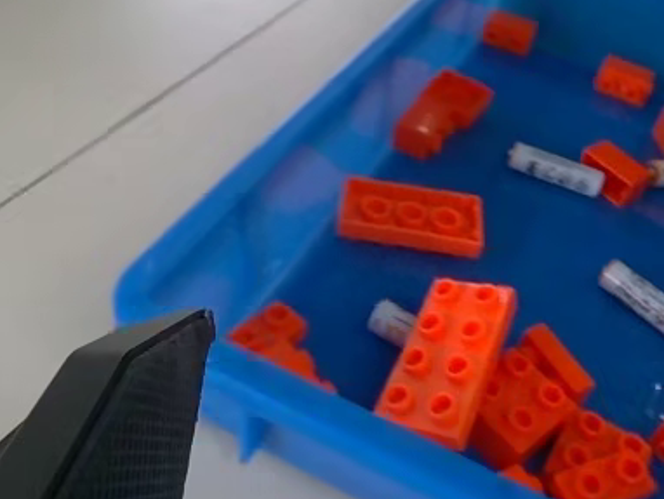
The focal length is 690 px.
Prompt: Which of these is closer to the viewer: point x=617, y=341 or point x=449, y=350? Reply in plain English.
Response: That would be point x=449, y=350.

Prompt: is point x=419, y=268 behind point x=551, y=18 depth-wise
(yes/no)
Response: no

Prompt: How far does point x=449, y=350 sit from point x=239, y=452? Reply in plain English.
Response: I'd say 7.5 centimetres.

Prompt: what is distance of point x=331, y=174 to the camera
Reply in plain English.
Response: 28.1 centimetres or so.

Prompt: What distance is point x=275, y=378 from the camera at? Reply in plain English.
Response: The camera is 18.2 centimetres from point x=275, y=378.

Prompt: Could you tell me how far apart point x=419, y=268 and point x=331, y=174 really are? Reply in plain English.
Response: Straight line: 5.3 centimetres.

